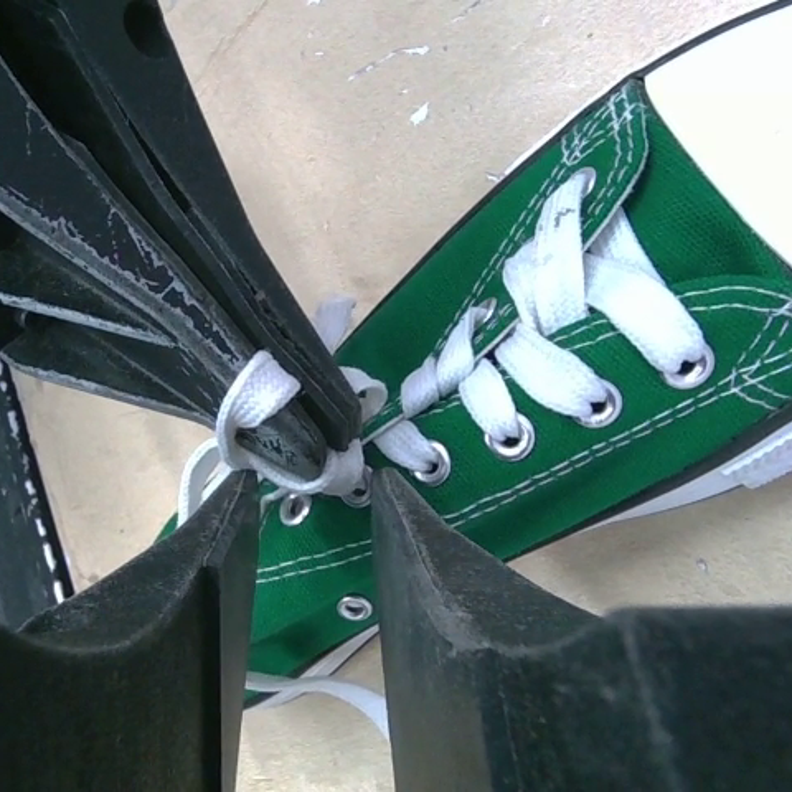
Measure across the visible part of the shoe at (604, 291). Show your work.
Physical size ≈ 8.8 cm
Opposite edges: (534, 149), (707, 496)
Size in the image = sqrt((707 - 534)^2 + (496 - 149)^2) = 388 px
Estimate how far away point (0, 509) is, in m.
0.342
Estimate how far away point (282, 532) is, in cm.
15.7
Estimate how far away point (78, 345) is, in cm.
15.3
